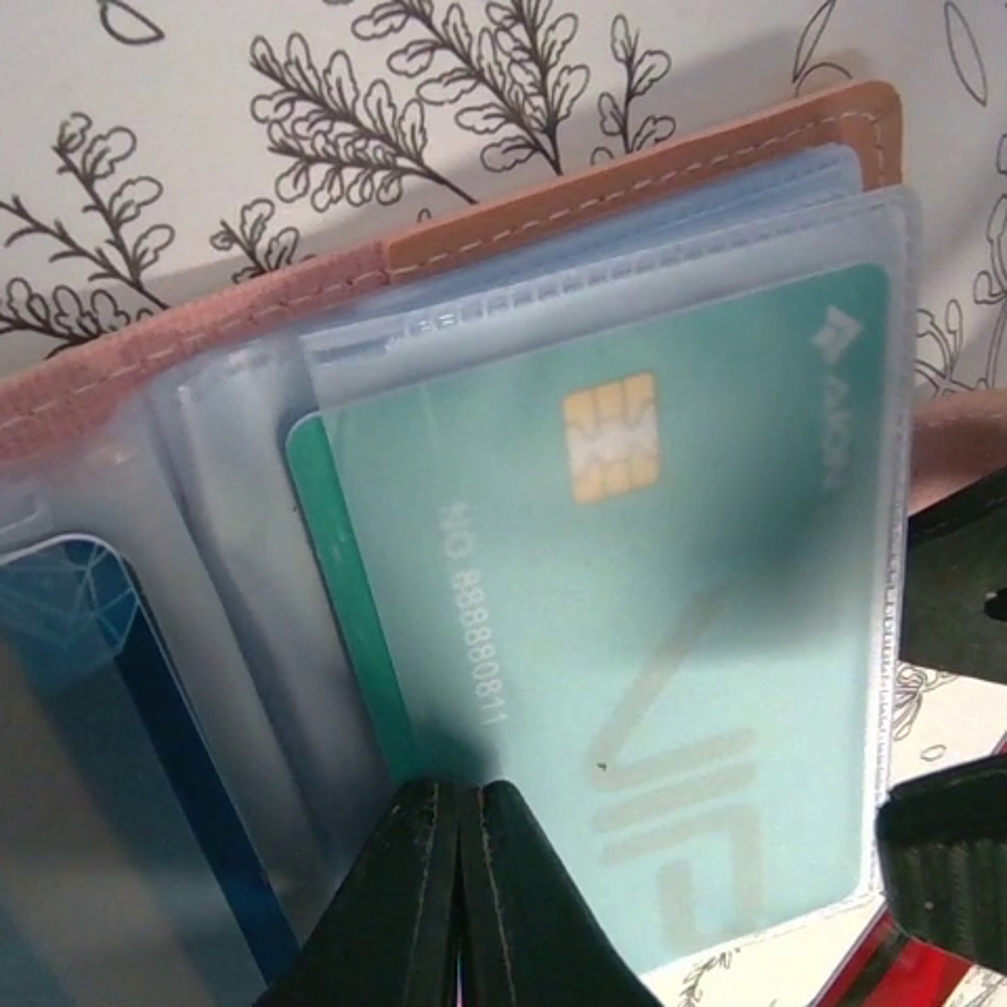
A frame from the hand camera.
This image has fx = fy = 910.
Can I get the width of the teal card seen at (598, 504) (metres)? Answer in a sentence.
The teal card seen at (598, 504) has a width of 0.055 metres.
